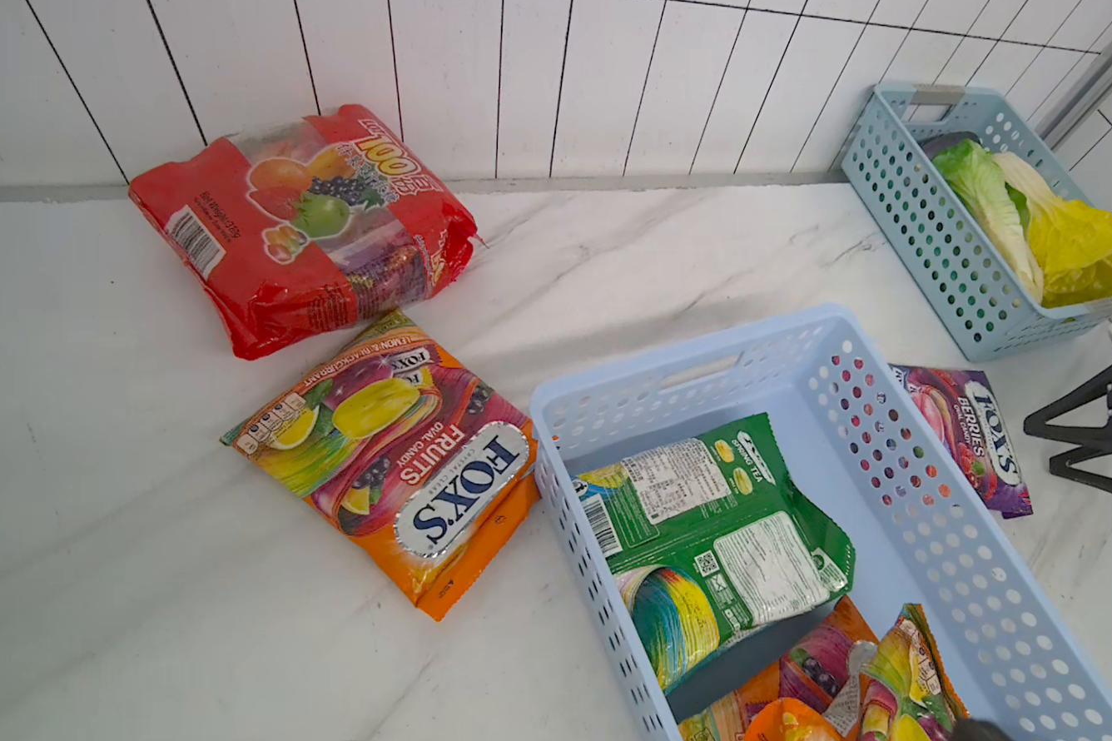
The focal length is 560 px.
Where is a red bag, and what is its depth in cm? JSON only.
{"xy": [314, 225], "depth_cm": 34.8}
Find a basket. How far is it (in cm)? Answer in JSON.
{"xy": [796, 367], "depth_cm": 45.0}
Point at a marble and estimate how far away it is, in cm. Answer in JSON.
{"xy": [102, 638], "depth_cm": 27.6}
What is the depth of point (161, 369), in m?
0.34
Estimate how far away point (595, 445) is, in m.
0.38
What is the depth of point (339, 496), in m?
0.31
